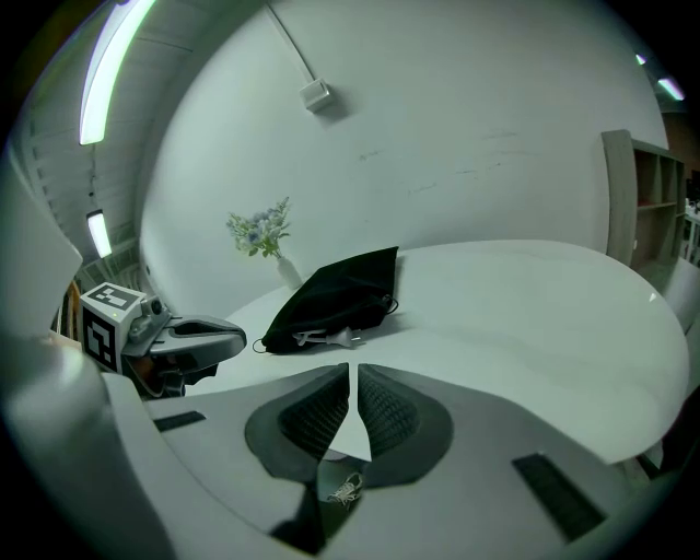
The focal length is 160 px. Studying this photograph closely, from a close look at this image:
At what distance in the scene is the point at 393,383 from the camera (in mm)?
78

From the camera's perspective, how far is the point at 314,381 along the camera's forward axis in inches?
3.21

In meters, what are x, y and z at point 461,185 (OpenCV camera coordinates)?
(0.344, -0.296, 0.420)

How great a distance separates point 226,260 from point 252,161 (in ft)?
1.83

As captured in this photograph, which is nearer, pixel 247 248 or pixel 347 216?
pixel 247 248

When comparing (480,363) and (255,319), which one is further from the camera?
(255,319)

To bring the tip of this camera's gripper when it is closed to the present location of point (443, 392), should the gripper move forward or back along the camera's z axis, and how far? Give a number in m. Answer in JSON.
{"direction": "back", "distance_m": 0.045}

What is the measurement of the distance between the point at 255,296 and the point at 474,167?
3.691ft

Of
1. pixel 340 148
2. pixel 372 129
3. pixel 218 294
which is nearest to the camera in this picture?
pixel 372 129

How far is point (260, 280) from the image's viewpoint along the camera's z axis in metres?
0.80

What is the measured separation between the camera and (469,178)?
1.316 feet

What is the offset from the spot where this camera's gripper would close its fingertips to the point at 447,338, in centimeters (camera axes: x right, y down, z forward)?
(12.8, 2.0, 7.6)

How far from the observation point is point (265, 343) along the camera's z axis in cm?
28.0

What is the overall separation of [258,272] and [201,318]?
2.198 feet

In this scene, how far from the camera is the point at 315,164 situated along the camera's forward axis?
0.51 m

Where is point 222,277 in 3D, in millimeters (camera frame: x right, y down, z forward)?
(-797, -16, 878)

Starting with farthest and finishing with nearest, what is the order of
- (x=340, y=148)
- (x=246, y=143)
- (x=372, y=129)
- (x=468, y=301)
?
(x=246, y=143) > (x=340, y=148) > (x=372, y=129) > (x=468, y=301)

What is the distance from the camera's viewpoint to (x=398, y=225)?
534 millimetres

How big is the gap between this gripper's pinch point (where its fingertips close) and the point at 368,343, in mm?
136

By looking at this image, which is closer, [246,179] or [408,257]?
[408,257]

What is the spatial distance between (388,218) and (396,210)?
36 mm

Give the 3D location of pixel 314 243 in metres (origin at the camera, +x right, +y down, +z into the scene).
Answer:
(-0.145, -0.146, 0.643)

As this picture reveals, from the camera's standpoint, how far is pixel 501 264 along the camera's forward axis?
0.26m

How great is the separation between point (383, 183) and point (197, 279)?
136.0 centimetres

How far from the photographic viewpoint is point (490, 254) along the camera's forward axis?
0.31 metres

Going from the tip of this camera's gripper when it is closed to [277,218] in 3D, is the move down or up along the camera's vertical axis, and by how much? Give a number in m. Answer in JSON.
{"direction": "up", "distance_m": 0.258}

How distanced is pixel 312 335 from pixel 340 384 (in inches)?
7.05
